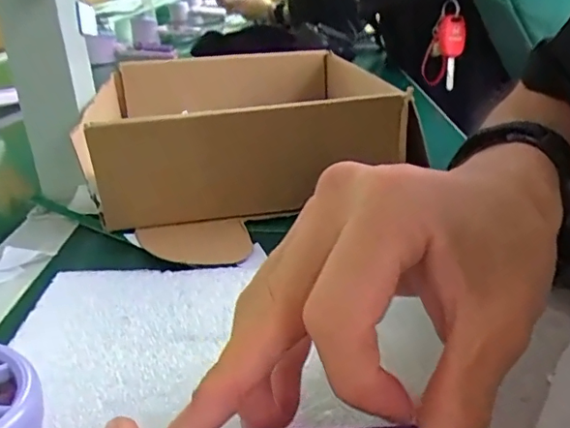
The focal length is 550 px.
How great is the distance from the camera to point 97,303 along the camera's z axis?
0.261 meters

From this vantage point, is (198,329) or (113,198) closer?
(198,329)

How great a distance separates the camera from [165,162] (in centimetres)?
32.8

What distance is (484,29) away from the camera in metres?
0.729

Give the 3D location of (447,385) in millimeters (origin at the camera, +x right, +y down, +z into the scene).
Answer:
(45, 48, 152)

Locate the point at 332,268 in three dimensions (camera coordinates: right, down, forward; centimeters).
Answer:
(1.3, 1.5, 14.7)

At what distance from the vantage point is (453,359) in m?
0.154

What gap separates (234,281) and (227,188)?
3.60 inches

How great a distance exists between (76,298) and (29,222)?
139 millimetres

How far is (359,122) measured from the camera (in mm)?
345

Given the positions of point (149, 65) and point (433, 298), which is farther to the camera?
point (149, 65)

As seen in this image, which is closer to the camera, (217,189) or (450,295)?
(450,295)

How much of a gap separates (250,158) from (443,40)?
50.8 centimetres

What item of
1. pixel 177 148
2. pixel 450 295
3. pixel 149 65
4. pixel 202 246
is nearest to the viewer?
pixel 450 295

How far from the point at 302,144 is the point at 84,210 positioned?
15.6cm

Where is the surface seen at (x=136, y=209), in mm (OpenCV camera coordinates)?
(-92, -3, 342)

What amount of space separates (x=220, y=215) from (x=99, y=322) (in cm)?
12.5

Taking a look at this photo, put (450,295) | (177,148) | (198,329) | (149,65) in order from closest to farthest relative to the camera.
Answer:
1. (450,295)
2. (198,329)
3. (177,148)
4. (149,65)

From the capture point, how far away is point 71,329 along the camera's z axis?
0.244m

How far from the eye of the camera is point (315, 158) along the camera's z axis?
1.149ft

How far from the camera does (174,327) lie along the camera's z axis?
0.806 feet

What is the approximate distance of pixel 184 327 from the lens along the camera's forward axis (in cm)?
24.5

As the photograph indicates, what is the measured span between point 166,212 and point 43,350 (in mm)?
132
